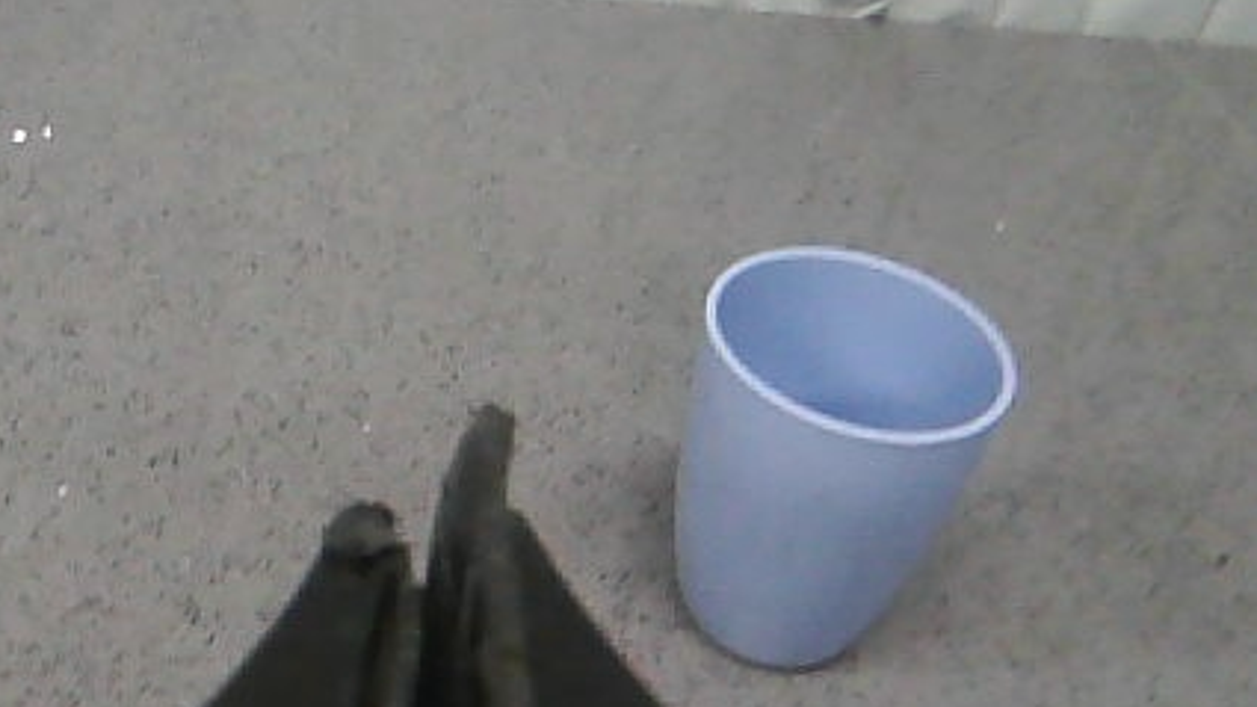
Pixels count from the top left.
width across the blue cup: 7 cm
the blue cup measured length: 12 cm
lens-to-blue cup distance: 42 cm
